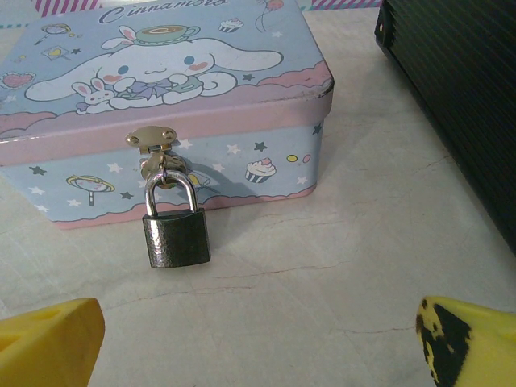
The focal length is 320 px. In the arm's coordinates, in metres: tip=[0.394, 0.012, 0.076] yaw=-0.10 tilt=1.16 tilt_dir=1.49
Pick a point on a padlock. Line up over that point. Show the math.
Padlock: pixel (176, 230)
Going straight down, the gripper lands at: (266, 363)
Gap right in the picture ≈ -0.042 m
Gap up in the picture ≈ 0.057 m
Picture right, in the arm's axes = (cos(yaw), sin(yaw)) = (cos(-0.10), sin(-0.10)) = (0.995, -0.100)
Picture up, in the arm's axes = (-sin(yaw), cos(yaw)) = (0.100, 0.995)
Move = gap right × picture right + gap up × picture up = -0.042 × (0.995, -0.100) + 0.057 × (0.100, 0.995) = (-0.036, 0.061) m
Target = tip + move = (0.394, 0.012) + (-0.036, 0.061) = (0.358, 0.073) m
Length of the move = √((-0.036)² + 0.061²) = 0.071 m
Lined up before moving (within 0.02 m)? 0.071 ≥ 0.02, so no
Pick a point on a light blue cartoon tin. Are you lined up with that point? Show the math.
Light blue cartoon tin: pixel (161, 81)
Going straight down, the gripper lands at: (266, 363)
Gap right in the picture ≈ -0.045 m
Gap up in the picture ≈ 0.109 m
Picture right, in the arm's axes = (cos(yaw), sin(yaw)) = (cos(-0.10), sin(-0.10)) = (0.995, -0.100)
Picture up, in the arm's axes = (-sin(yaw), cos(yaw)) = (0.100, 0.995)
Move = gap right × picture right + gap up × picture up = -0.045 × (0.995, -0.100) + 0.109 × (0.100, 0.995) = (-0.034, 0.113) m
Target = tip + move = (0.394, 0.012) + (-0.034, 0.113) = (0.360, 0.125) m
Length of the move = √((-0.034)² + 0.113²) = 0.118 m
Lined up (within 0.02 m)? 0.118 ≥ 0.02, so no
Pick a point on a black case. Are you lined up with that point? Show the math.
Black case: pixel (460, 105)
Going straight down, the gripper lands at: (266, 363)
Gap right in the picture ≈ 0.117 m
Gap up in the picture ≈ 0.120 m
Picture right, in the arm's axes = (cos(yaw), sin(yaw)) = (cos(-0.10), sin(-0.10)) = (0.995, -0.100)
Picture up, in the arm's axes = (-sin(yaw), cos(yaw)) = (0.100, 0.995)
Move = gap right × picture right + gap up × picture up = 0.117 × (0.995, -0.100) + 0.120 × (0.100, 0.995) = (0.128, 0.108) m
Target = tip + move = (0.394, 0.012) + (0.128, 0.108) = (0.522, 0.120) m
Length of the move = √(0.128² + 0.108²) = 0.167 m
Lined up (within 0.02 m)? 0.167 ≥ 0.02, so no
